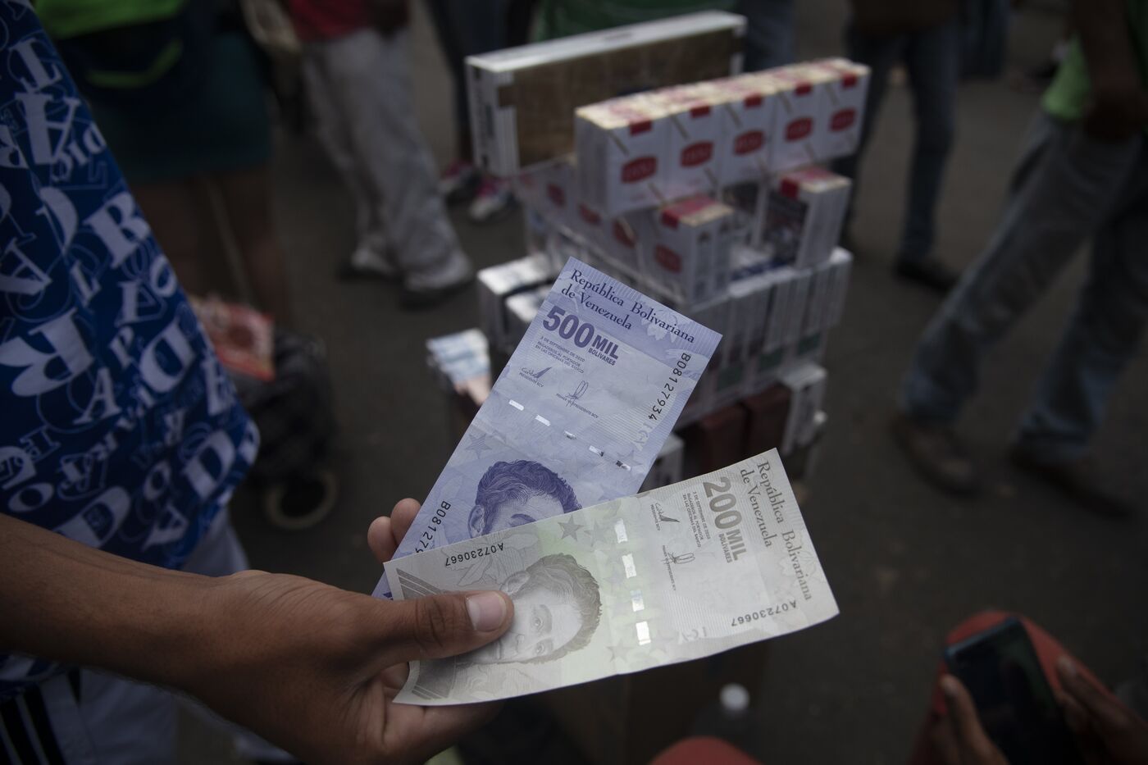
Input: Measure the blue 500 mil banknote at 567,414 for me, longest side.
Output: 156 mm
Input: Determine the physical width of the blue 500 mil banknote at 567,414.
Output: 70 mm
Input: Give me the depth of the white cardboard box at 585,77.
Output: 595 mm
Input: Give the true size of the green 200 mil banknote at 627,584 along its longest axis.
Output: 155 mm
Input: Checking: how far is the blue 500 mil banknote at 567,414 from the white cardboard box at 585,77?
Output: 350 mm
